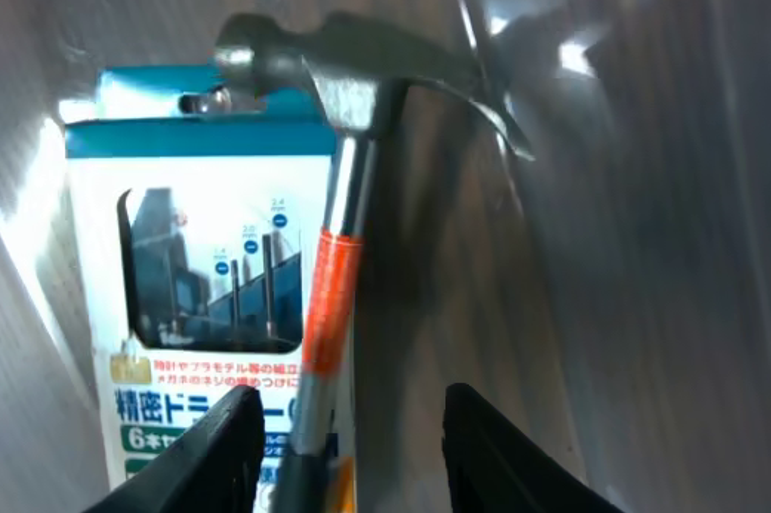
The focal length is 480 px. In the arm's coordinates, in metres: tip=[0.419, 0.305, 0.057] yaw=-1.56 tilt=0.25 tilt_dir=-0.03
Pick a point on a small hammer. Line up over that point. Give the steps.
Small hammer: pixel (338, 265)
Spot straight below the gripper: (343, 369)
Offset right in the picture ~ -0.002 m
Offset up in the picture ~ 0.026 m
Picture right, in the arm's axes = (cos(yaw), sin(yaw)) = (cos(-1.56), sin(-1.56)) = (0.011, -1.000)
Picture up, in the arm's axes = (-sin(yaw), cos(yaw)) = (1.000, 0.011)
Move = offset right * picture right + offset up * picture up = -0.002 * (0.011, -1.000) + 0.026 * (1.000, 0.011) = (0.026, 0.002) m
Target = tip + move = (0.419, 0.305) + (0.026, 0.002) = (0.445, 0.307) m
Distance to move = sqrt(0.026**2 + 0.002**2) = 0.026 m
Lined up before moving (within 0.02 m)? 0.026 >= 0.02, so no
